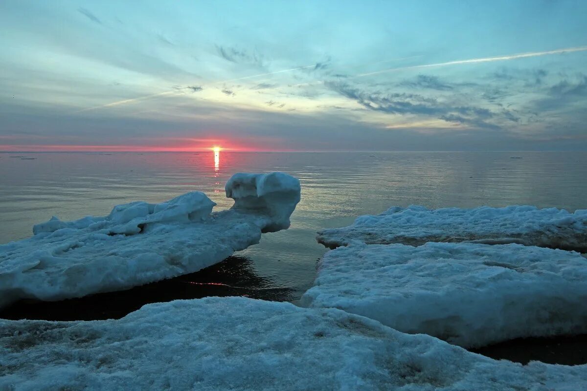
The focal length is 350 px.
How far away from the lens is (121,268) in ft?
25.0

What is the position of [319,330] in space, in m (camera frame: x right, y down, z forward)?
(0.29, 1.51, 3.91)

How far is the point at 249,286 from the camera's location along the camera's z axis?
804 centimetres

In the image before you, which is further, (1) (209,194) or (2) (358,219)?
(1) (209,194)

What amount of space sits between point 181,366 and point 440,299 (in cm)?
406

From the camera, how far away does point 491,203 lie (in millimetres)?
19484

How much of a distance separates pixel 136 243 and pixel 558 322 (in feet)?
30.0

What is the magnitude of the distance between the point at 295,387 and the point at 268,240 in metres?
9.72

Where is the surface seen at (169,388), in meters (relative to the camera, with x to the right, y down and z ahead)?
(-1.05, 1.63, 2.93)

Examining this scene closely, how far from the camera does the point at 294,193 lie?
40.1 feet

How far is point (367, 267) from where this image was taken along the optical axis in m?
7.55

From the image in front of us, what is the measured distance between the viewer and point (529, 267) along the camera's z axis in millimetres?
6871

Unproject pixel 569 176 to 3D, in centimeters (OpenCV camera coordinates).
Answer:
(2722, -191, 3434)

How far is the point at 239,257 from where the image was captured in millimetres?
10523

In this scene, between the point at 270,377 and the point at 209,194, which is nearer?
the point at 270,377

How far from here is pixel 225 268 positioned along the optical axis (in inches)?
373

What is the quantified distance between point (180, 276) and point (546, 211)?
526 inches

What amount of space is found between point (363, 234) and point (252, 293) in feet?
16.7

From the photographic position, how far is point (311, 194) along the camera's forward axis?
24.4 meters

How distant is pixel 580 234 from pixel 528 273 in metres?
6.33

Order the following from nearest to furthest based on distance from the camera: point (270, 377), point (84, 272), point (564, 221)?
point (270, 377) → point (84, 272) → point (564, 221)

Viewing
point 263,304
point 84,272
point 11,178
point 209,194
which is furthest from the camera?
point 11,178
